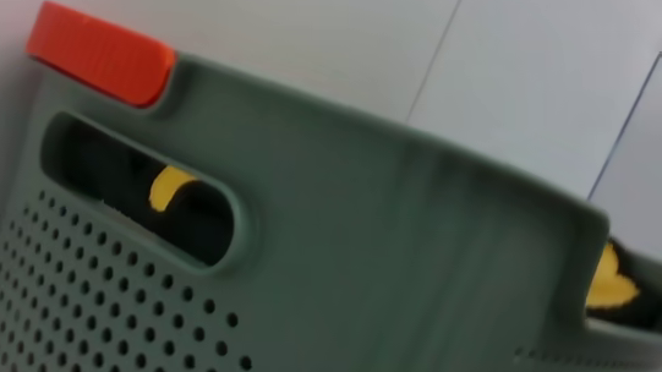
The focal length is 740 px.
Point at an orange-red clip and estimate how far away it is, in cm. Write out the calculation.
Location: (102, 54)
Edges: (88, 84), (113, 23)
Size in pixels = sqrt((113 - 88)^2 + (84 - 23)^2) = 66 px
True size ≈ 2.5 cm
Depth = focal length * true size / size in pixels = 740 * 2.5 / 66 = 28.0 cm
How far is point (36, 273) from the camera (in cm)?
33.0
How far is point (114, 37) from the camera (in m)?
0.283
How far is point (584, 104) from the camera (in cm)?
76.1
